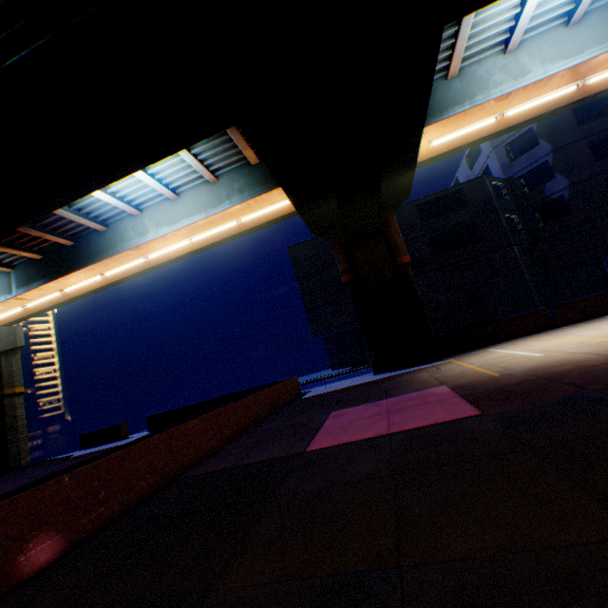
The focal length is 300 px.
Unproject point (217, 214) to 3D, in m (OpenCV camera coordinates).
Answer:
(-3.29, -3.40, 11.52)

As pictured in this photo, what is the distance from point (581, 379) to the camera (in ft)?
16.6

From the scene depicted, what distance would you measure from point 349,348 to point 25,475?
76.9ft

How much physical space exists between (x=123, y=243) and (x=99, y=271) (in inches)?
86.5

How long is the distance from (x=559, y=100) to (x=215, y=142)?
1181 cm

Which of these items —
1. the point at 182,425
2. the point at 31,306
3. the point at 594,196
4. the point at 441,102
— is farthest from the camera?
the point at 594,196

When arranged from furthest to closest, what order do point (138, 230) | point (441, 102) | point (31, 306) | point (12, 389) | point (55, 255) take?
point (12, 389)
point (31, 306)
point (55, 255)
point (138, 230)
point (441, 102)

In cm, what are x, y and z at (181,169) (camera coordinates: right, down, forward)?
(-443, -487, 1102)

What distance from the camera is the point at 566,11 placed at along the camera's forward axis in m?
8.88

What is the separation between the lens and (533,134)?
964 inches

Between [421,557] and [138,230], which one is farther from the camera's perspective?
[138,230]

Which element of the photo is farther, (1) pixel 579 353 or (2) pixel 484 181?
(2) pixel 484 181

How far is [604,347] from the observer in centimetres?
688

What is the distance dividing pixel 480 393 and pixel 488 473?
3.36 meters

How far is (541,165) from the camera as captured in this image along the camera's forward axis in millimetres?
24297

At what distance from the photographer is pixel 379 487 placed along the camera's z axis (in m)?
3.32

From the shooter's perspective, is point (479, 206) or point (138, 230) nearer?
point (138, 230)

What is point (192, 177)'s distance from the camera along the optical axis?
450 inches

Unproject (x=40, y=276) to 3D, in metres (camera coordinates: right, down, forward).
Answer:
(-11.56, -1.19, 13.33)

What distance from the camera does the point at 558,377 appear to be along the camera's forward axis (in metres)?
5.55

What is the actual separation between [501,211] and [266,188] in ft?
69.8

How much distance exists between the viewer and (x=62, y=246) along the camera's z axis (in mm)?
13203

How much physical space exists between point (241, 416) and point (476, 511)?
7.67m
